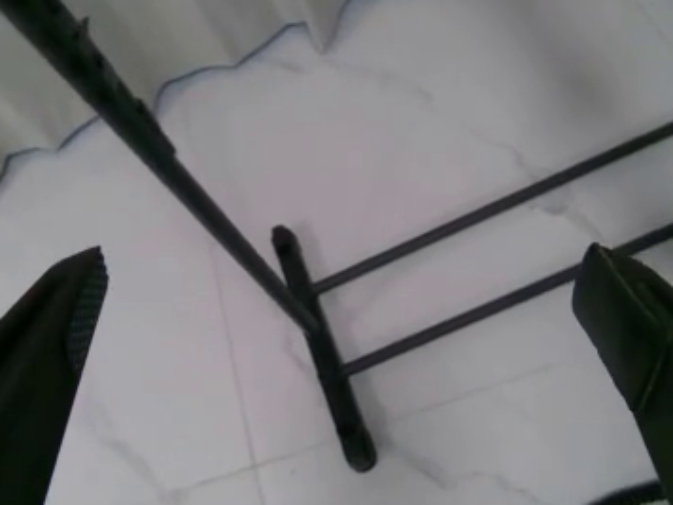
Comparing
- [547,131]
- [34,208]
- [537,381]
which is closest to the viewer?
[537,381]

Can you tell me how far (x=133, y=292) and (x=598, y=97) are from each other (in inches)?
32.74

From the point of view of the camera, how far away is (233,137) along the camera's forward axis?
3.868ft

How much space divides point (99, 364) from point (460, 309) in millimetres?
607

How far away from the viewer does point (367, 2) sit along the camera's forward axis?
48.99 inches

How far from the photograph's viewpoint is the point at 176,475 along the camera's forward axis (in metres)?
0.891

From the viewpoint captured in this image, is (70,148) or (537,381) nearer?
(537,381)

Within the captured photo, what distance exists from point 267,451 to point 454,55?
2.452 feet

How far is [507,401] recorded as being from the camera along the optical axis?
816mm

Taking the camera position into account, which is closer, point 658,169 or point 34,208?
point 658,169

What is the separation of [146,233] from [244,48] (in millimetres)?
425

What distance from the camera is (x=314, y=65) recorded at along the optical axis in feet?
3.966

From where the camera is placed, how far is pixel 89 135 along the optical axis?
1.281 metres

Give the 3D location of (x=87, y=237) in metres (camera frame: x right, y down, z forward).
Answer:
(-0.478, -0.029, 1.148)

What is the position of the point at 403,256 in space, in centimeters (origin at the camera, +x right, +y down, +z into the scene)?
(10.0, 0.7, 95.3)

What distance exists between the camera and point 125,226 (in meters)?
1.151

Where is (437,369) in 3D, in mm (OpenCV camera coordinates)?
(139, 164, 862)

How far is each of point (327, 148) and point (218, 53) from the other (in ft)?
1.088

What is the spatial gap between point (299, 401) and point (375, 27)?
0.736m

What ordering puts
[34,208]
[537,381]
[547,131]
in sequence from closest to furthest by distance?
1. [537,381]
2. [547,131]
3. [34,208]

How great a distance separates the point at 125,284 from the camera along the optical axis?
1081 millimetres

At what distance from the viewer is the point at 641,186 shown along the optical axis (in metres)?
0.901

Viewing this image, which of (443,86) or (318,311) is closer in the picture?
(318,311)
